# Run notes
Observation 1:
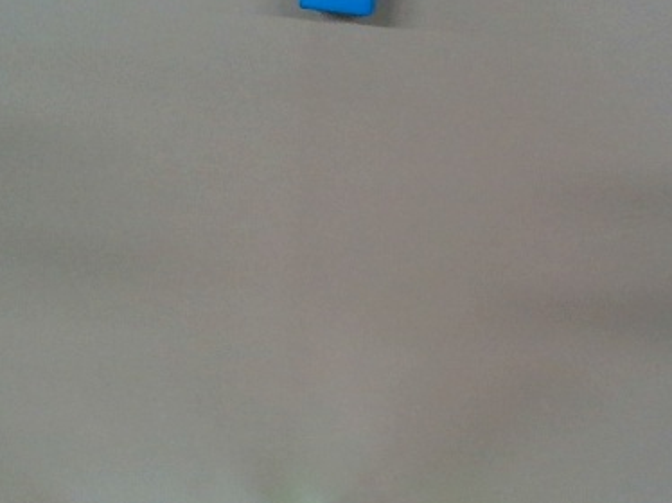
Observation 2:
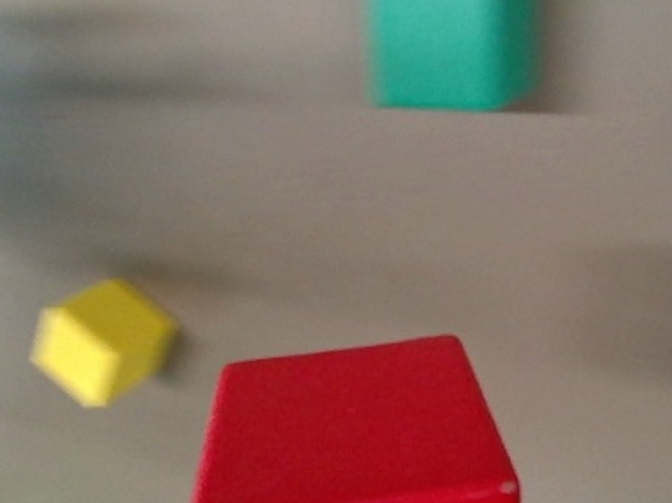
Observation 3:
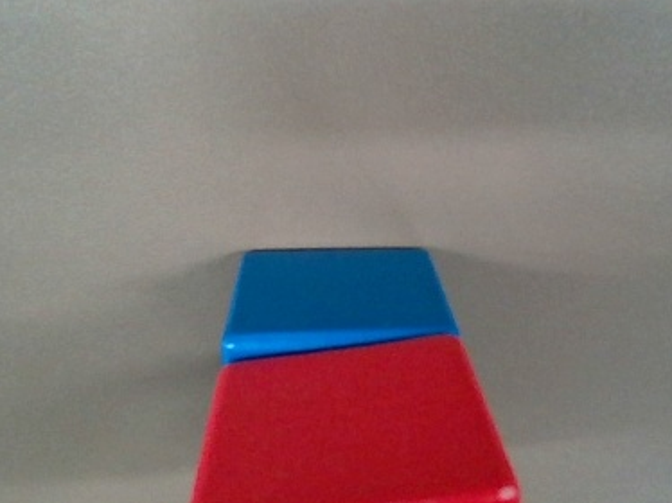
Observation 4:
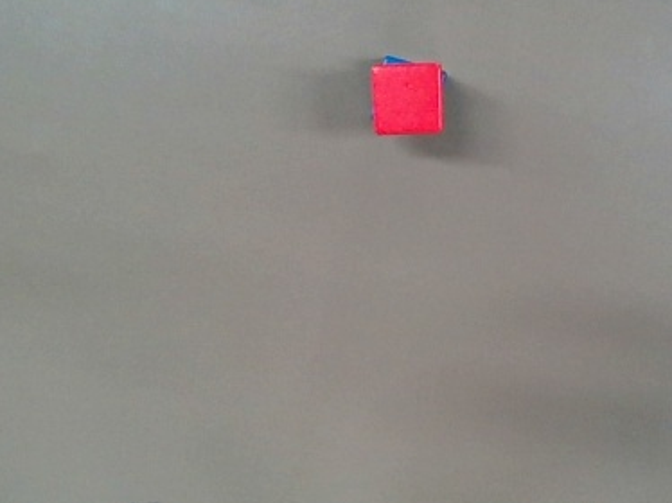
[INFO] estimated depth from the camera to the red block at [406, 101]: 505 mm
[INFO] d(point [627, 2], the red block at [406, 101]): 217 mm
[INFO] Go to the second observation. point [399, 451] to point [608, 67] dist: 211 mm
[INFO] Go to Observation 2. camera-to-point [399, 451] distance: 117 mm
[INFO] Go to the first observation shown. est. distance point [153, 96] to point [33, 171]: 128 mm
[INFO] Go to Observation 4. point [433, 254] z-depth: 621 mm
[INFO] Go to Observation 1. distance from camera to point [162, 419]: 694 mm
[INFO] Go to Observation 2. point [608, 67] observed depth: 269 mm
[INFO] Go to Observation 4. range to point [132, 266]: 655 mm
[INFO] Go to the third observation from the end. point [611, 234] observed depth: 290 mm
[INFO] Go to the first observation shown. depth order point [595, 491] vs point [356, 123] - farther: Point [595, 491]
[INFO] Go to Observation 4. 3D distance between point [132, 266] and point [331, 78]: 248 mm
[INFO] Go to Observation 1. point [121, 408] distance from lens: 696 mm
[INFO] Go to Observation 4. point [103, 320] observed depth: 671 mm
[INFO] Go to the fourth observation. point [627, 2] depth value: 553 mm
